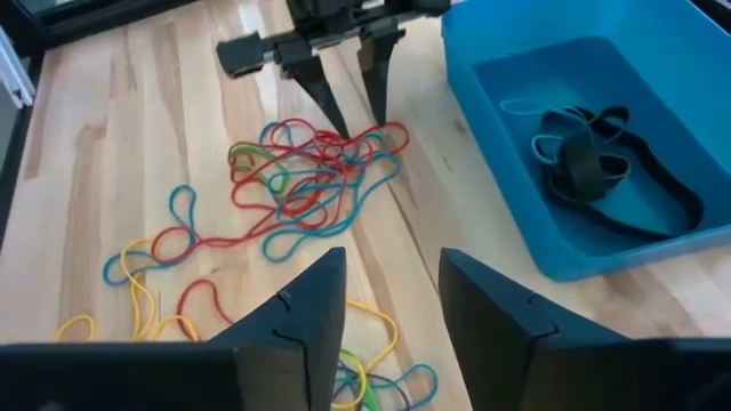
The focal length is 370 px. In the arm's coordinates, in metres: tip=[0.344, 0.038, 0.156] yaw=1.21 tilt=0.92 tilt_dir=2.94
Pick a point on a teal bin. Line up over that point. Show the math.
Teal bin: pixel (595, 55)
Going straight down, the gripper lands at: (429, 357)
Offset right in the picture: about 0.188 m
Offset up in the picture: about 0.276 m
Picture right, in the arm's axes = (cos(yaw), sin(yaw)) = (cos(1.21), sin(1.21)) = (0.353, 0.936)
Picture up, in the arm's axes = (-sin(yaw), cos(yaw)) = (-0.936, 0.353)
Move = offset right * picture right + offset up * picture up = 0.188 * (0.353, 0.936) + 0.276 * (-0.936, 0.353) = (-0.192, 0.273) m
New position = tip + move = (0.344, 0.038) + (-0.192, 0.273) = (0.152, 0.311) m
Distance to move = sqrt((-0.192)^2 + 0.273^2) = 0.334 m
Lined up before the move (within 0.02 m)? 0.334 >= 0.02, so no
